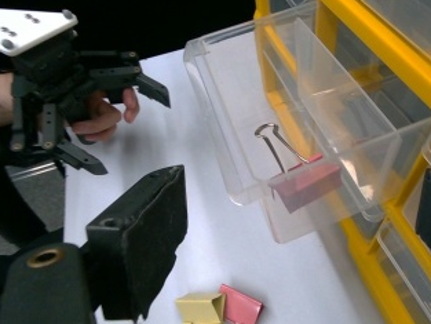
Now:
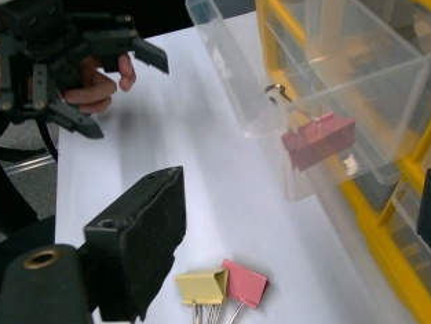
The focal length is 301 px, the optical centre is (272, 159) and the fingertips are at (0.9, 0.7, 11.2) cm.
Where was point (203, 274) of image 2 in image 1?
[201, 299]
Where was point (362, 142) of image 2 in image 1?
[349, 187]
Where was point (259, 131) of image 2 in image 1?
[245, 202]
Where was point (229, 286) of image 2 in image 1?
[226, 310]
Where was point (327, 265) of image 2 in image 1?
[319, 289]
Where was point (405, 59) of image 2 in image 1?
[381, 133]
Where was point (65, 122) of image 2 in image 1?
[71, 160]
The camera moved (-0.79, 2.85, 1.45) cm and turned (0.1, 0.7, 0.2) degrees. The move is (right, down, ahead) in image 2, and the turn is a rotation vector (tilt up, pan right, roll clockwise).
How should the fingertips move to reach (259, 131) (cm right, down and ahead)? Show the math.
In image 1: (245, 202)
Lens distortion: small
Corrected for the turn = (245, 202) rotated by (-0.1, -0.7, -0.2) degrees = (241, 203)
Parallax in y = 203 - 131 = 72 px
Pixels from centre = 203 - 159 = 44 px
Depth = (focal length * move down - pixels from centre * move ahead) / parallax = (301 * 2.85 - 44 * 1.45) / 72 = (857.85 - 63.8) / 72 = 794.05 / 72 = 11.0 cm
Right of the camera = (x - centre x) * depth / focal length = (259 - 272) * 11.0 / 301 = -0.5 cm
Down from the camera = (y - centre y) * depth / focal length = (131 - 159) * 11.0 / 301 = -1.0 cm
From the fingertips = (right, down, depth) - fingertips = (-0.5, -1.0, 11.0) - (0.9, 0.7, 11.2) = (-1.4, -1.7, -0.2) cm
Between the fingers? maybe
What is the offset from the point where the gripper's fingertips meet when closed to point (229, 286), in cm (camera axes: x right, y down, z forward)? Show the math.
In image 1: (226, 310)
Lens distortion: small
Corrected for the turn = (226, 310) rotated by (-0.1, -0.7, -0.2) degrees = (223, 311)
Parallax in y = 311 - 286 = 25 px
Pixels from centre = 311 - 159 = 152 px
Depth = (focal length * move down - pixels from centre * move ahead) / parallax = (301 * 2.85 - 152 * 1.45) / 25 = (857.85 - 220.4) / 25 = 637.45 / 25 = 25.5 cm
Right of the camera = (x - centre x) * depth / focal length = (229 - 272) * 25.5 / 301 = -3.6 cm
Down from the camera = (y - centre y) * depth / focal length = (286 - 159) * 25.5 / 301 = 10.8 cm
From the fingertips = (right, down, depth) - fingertips = (-3.6, 10.8, 25.5) - (0.9, 0.7, 11.2) = (-4.5, 10.1, 14.3) cm
Between the fingers? no
